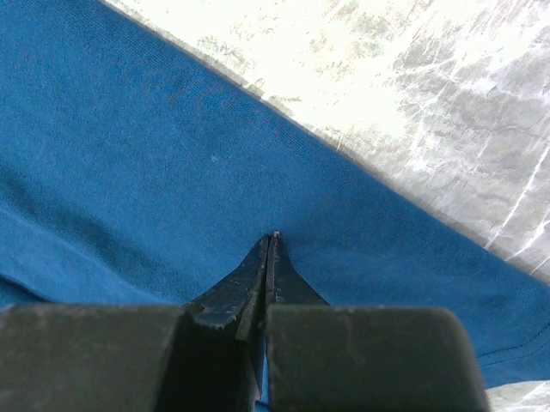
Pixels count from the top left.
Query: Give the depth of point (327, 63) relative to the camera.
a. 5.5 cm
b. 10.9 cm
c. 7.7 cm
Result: b
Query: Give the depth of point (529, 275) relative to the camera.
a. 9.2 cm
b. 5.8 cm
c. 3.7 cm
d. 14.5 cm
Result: d
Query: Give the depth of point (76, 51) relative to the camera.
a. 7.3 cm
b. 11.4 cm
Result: b
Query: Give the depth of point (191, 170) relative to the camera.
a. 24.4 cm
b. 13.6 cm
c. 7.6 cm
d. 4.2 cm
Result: b
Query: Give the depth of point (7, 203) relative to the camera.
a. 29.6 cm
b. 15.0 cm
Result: b
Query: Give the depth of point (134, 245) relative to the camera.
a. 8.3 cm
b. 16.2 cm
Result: b
